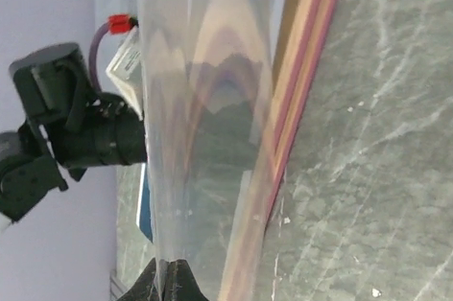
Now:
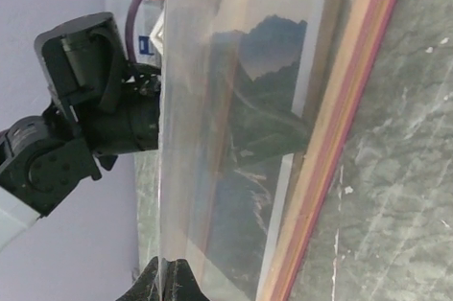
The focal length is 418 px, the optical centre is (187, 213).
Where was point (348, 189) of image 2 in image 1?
[287, 219]
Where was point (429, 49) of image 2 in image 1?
[350, 108]
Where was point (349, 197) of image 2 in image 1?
[287, 227]
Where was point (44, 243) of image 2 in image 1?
[26, 243]
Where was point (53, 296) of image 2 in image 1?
[32, 293]
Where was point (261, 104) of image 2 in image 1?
[214, 140]
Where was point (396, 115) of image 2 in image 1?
[324, 161]
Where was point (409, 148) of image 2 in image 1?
[332, 190]
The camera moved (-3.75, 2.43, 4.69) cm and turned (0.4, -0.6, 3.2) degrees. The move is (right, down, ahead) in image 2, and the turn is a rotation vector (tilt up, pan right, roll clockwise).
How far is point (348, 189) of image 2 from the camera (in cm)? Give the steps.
In image 1: (287, 219)
Lens distortion: small
Without the rotation = (287, 219) rotated by (-0.4, 0.6, -3.2) degrees = (292, 216)
Shift in x = 292 - 348 = -56 px
Pixels from centre = 292 - 187 = 105 px
Depth = (focal length × move right - pixels from centre × move ahead) / shift = (418 × (-3.75) - 105 × 4.69) / (-56) = (-1567.5 - 492.45) / (-56) = -2059.95 / (-56) = 36.8 cm
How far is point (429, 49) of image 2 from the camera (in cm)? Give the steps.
In image 1: (350, 108)
Lens distortion: small
Without the rotation = (350, 108) rotated by (-0.4, 0.6, -3.2) degrees = (349, 102)
Shift in x = 349 - 429 = -80 px
Pixels from centre = 349 - 187 = 162 px
Depth = (focal length × move right - pixels from centre × move ahead) / shift = (418 × (-3.75) - 162 × 4.69) / (-80) = (-1567.5 - 759.78) / (-80) = -2327.28 / (-80) = 29.1 cm
